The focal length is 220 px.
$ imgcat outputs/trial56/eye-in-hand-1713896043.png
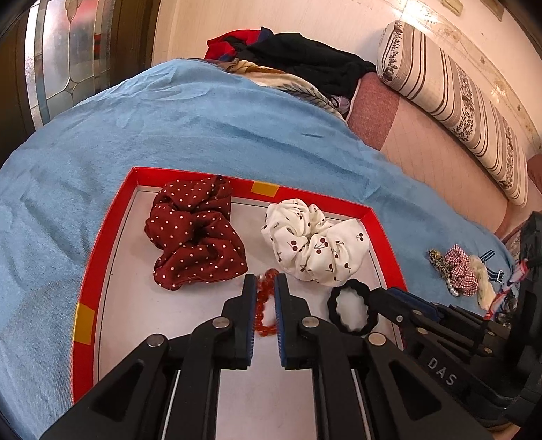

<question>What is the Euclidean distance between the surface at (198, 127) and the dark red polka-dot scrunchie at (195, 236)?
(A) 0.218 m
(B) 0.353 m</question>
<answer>A</answer>
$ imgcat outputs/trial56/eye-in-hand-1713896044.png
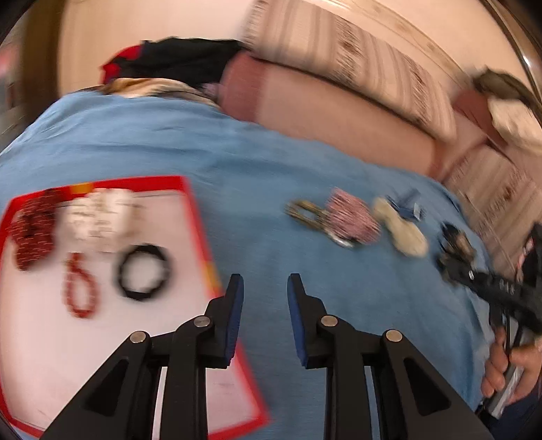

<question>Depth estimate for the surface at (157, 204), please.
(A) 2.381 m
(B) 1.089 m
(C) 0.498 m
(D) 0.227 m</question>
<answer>D</answer>
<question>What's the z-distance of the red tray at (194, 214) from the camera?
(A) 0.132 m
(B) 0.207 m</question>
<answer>B</answer>
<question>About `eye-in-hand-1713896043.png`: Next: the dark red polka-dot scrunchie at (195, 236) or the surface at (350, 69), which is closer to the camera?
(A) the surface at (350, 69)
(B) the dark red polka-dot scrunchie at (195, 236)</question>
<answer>B</answer>
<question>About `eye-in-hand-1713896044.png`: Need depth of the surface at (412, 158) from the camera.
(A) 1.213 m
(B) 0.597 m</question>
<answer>B</answer>
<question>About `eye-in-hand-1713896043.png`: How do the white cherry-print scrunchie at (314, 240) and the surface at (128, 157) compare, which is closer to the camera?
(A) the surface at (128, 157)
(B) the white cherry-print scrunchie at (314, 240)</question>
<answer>B</answer>
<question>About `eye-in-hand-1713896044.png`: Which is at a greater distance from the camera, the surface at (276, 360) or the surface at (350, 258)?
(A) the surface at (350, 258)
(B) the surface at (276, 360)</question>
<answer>A</answer>
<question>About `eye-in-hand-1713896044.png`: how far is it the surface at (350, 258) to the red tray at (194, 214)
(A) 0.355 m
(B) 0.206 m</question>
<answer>B</answer>
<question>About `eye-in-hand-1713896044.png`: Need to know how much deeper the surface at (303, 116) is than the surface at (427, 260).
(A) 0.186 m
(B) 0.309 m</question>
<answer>A</answer>
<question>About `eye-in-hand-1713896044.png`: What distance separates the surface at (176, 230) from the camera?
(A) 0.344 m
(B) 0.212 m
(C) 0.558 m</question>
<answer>B</answer>
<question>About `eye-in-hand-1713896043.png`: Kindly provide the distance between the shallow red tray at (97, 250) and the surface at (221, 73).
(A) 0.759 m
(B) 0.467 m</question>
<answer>B</answer>
